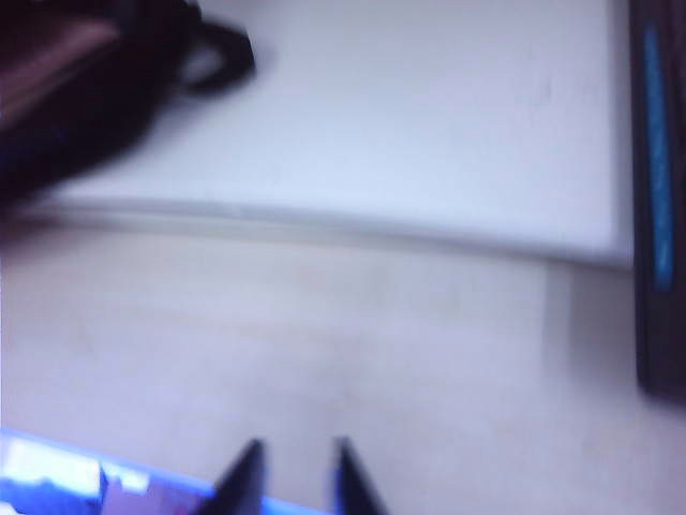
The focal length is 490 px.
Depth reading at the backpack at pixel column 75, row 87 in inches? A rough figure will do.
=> around 13 inches
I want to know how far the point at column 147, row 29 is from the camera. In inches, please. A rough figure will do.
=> around 15 inches
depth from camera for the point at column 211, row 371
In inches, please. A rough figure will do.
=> around 12 inches
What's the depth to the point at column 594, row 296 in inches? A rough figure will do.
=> around 11 inches
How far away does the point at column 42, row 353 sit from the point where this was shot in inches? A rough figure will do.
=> around 13 inches
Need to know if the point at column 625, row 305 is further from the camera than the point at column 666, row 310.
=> yes
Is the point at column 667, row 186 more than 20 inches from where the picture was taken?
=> no
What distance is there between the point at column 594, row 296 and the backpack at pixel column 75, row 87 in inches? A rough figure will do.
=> around 14 inches
